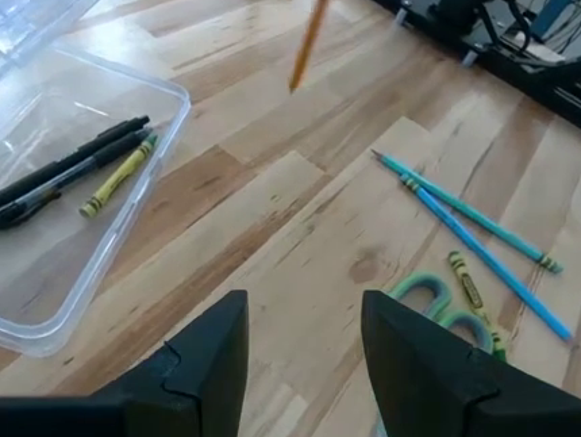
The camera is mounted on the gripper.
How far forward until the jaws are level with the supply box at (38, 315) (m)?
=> About 0.113m.
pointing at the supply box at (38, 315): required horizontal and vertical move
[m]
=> 0.138m to the left and 0.067m down to line up with the supply box at (38, 315).
